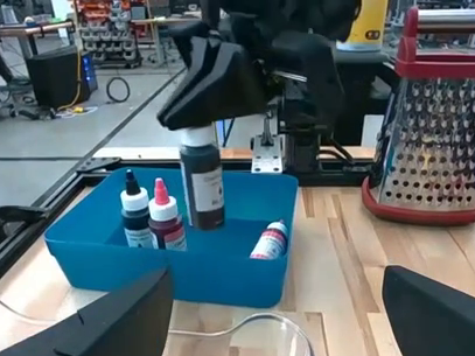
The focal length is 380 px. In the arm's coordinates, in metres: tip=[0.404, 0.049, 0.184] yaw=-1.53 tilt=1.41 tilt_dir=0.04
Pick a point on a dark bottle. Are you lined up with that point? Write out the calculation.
Dark bottle: at (204, 180)
Going straight down, the gripper lands: below the image
Gap right in the image ~ -0.047 m
Gap up in the image ~ 0.205 m
Image right, in the arm's axes = (cos(yaw), sin(yaw)) = (cos(-1.53), sin(-1.53)) = (0.041, -0.999)
Image up, in the arm's axes = (-sin(yaw), cos(yaw)) = (0.999, 0.041)
Move = gap right * image right + gap up * image up = -0.047 * (0.041, -0.999) + 0.205 * (0.999, 0.041) = (0.203, 0.055) m
New position = tip + move = (0.404, 0.049) + (0.203, 0.055) = (0.607, 0.104) m
Length of the move = sqrt(0.203**2 + 0.055**2) = 0.210 m
Lined up (within 0.02 m)? 0.210 >= 0.02, so no
